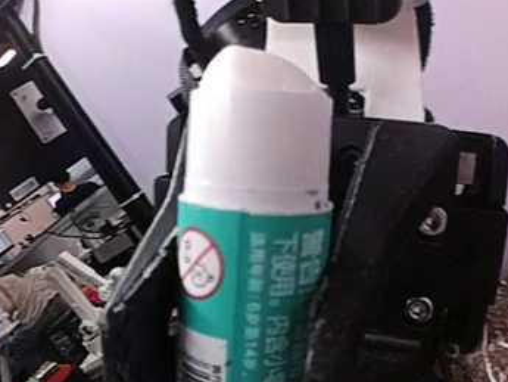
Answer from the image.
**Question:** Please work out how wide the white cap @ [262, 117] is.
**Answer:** 0.8 inches

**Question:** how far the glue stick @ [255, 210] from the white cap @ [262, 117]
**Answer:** 0.5 inches

